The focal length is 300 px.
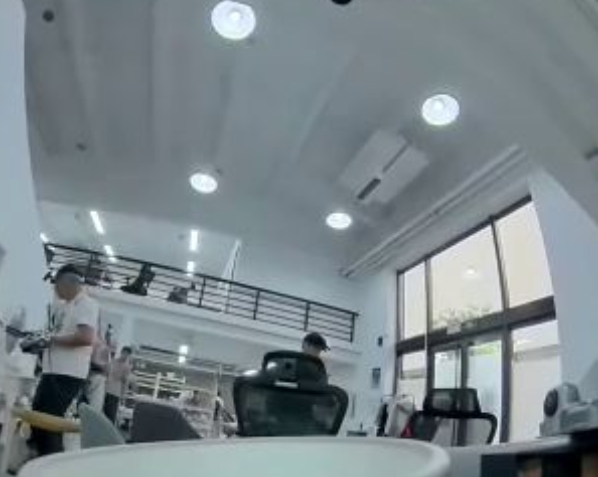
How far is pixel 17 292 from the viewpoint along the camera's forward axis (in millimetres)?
2443

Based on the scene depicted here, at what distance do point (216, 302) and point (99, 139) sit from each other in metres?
4.232

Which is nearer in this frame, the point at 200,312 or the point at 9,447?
the point at 9,447

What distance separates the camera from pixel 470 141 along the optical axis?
188.64 inches

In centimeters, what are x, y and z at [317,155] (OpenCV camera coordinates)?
(34.2, -151.2, 587.4)

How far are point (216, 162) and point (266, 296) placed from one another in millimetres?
2944

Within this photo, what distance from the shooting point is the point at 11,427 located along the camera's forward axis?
0.667m

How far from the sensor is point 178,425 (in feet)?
3.258

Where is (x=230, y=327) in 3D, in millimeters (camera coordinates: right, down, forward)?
(-1327, 1703, 5702)

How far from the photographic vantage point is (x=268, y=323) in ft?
19.647

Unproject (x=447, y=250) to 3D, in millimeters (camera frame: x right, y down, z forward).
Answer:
(2823, 117, 5814)

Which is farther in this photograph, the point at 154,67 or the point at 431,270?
the point at 431,270

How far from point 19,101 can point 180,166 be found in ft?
12.720

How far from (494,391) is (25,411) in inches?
202.10

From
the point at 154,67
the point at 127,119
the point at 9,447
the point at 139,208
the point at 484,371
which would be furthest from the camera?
the point at 139,208

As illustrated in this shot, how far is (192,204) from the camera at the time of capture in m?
6.621

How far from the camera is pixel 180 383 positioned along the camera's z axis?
5149mm

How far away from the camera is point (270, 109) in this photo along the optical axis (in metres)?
5.352

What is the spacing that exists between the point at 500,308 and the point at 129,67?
22.669 feet

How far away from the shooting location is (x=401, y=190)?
239.56 inches

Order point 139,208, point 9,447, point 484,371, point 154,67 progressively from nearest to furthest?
point 9,447 < point 484,371 < point 154,67 < point 139,208

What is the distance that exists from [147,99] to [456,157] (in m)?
5.247

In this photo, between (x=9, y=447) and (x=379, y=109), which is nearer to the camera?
(x=9, y=447)
